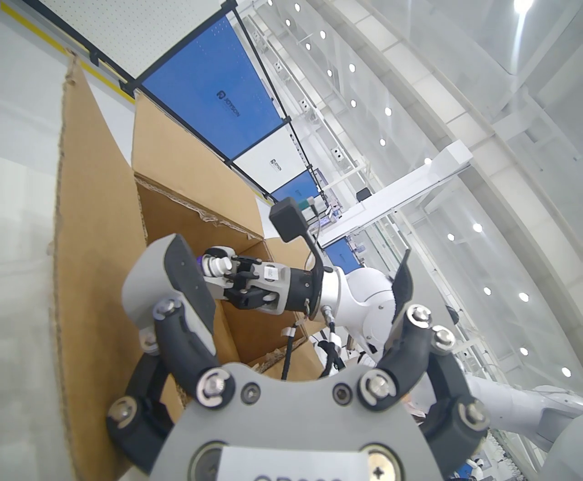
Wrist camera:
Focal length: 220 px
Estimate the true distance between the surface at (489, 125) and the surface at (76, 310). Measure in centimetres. Estimated: 625.7cm.
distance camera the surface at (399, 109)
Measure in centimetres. About 538.8cm.
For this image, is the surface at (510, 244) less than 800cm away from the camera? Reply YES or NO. YES
